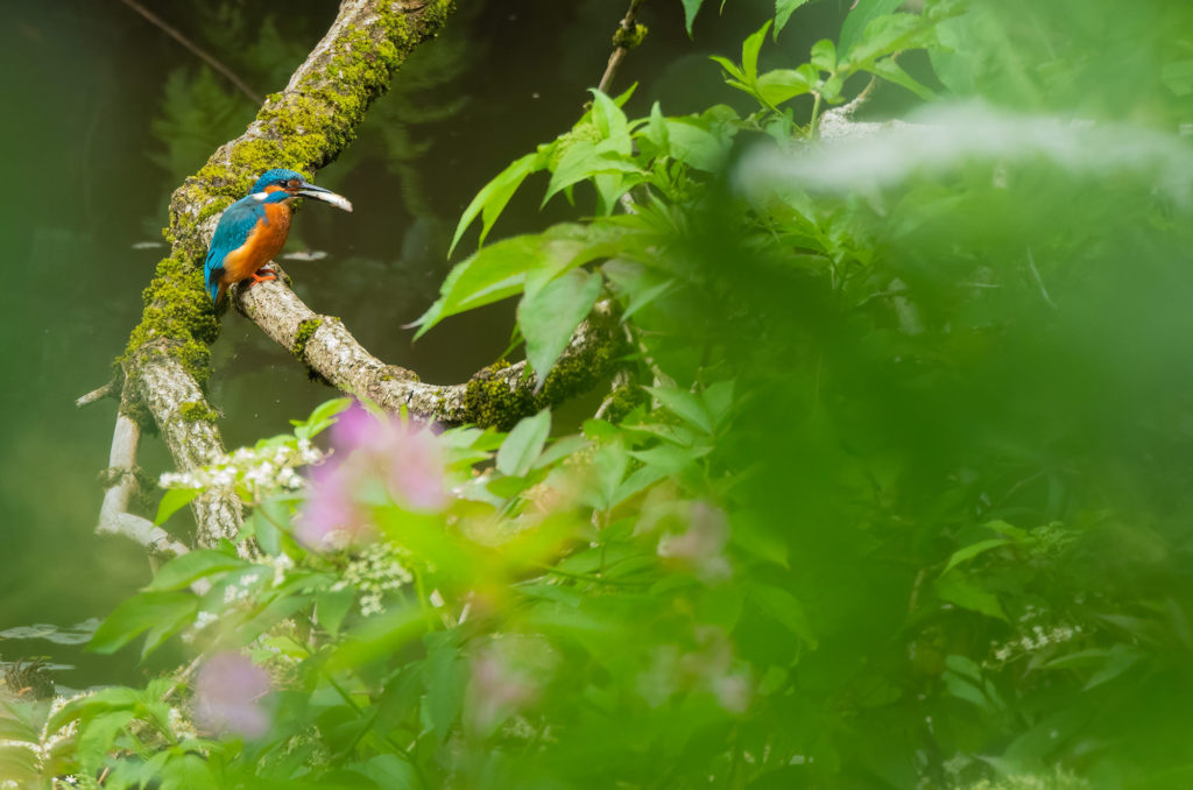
(1) Measure the width of the pink flower at (x=366, y=470) from the image. (Unit: centimetres) Number only.
Solution: 6
(2) Say which is nearer to the lens: the lichen-covered branch at (x=407, y=389) or the pink flower at (x=366, y=470).
Solution: pink flower
